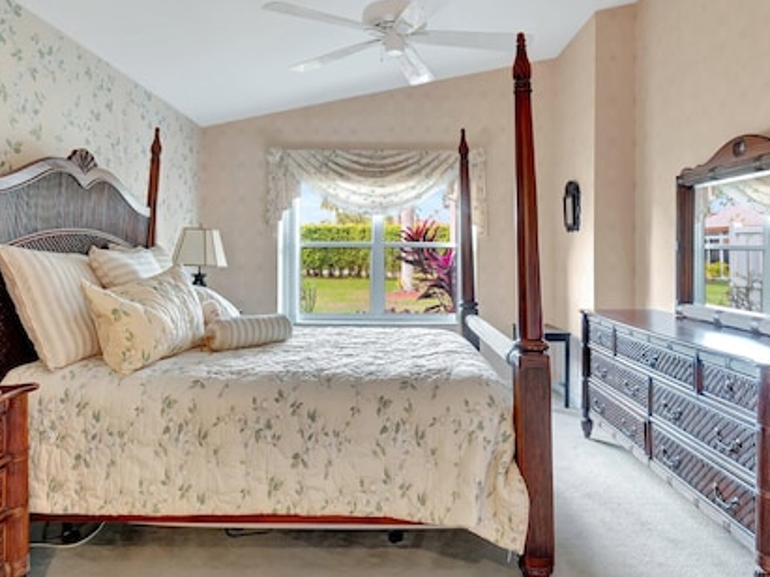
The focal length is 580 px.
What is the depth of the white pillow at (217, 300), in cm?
317.4
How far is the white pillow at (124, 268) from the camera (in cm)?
282.2
